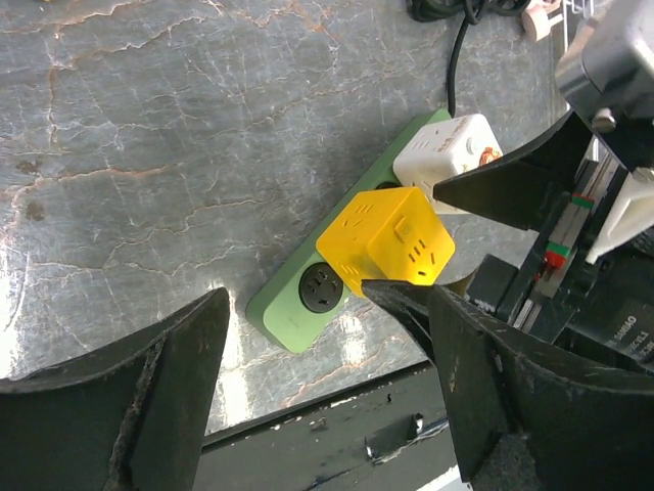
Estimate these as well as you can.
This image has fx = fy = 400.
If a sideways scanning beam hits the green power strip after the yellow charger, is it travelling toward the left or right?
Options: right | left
left
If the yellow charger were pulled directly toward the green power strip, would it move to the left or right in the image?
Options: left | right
left
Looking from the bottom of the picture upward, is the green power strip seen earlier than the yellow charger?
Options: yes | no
yes
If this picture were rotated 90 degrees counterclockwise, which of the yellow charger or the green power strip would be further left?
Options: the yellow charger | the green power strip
the yellow charger
